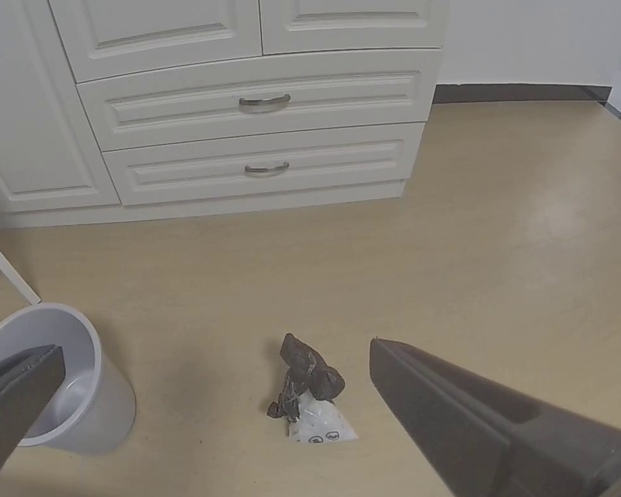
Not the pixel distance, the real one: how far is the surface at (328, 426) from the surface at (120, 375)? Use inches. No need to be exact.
about 14 in
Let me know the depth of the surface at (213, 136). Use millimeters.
about 695 mm
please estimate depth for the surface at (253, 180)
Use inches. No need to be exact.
about 32 in
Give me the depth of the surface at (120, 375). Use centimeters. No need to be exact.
about 52 cm
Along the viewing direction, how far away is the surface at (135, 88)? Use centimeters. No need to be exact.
about 56 cm
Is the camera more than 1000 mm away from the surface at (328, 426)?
no
